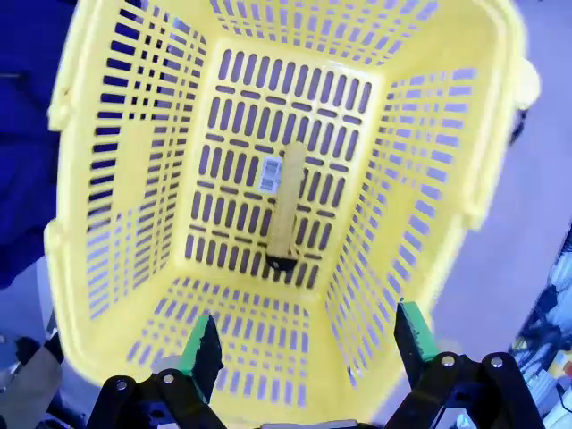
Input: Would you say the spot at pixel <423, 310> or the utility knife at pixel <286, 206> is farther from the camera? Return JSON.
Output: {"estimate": "utility knife at pixel <286, 206>"}
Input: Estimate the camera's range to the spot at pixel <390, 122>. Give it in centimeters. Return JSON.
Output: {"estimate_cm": 28.7}
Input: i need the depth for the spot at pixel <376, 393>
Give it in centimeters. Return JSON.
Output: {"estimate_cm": 20.8}
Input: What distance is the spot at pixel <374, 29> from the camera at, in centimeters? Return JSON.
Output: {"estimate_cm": 21.6}
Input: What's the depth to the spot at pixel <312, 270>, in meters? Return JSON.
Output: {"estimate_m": 0.378}
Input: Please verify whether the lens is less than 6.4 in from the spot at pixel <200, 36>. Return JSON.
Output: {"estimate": false}
